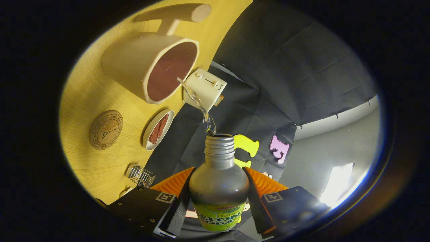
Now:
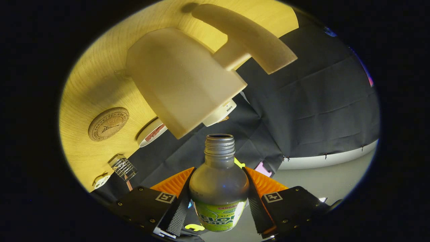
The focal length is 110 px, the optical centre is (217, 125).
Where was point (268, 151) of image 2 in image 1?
[278, 122]
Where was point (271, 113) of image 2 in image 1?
[267, 85]
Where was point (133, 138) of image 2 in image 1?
[139, 143]
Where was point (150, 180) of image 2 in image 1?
hidden
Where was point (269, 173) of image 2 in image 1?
[286, 146]
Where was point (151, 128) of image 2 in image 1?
[150, 128]
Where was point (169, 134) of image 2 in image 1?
[174, 132]
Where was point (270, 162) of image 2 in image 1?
[283, 133]
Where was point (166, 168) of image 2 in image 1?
[184, 165]
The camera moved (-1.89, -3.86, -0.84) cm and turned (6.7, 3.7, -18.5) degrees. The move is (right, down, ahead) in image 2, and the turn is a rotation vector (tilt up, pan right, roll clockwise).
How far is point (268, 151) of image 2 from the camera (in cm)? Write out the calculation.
Match in image 1: (278, 122)
Lens distortion: too large to triangulate
Estimated depth: about 117.5 cm
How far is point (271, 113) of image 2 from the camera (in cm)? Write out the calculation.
Match in image 1: (267, 85)
Lens distortion: too large to triangulate
Estimated depth: about 112.6 cm
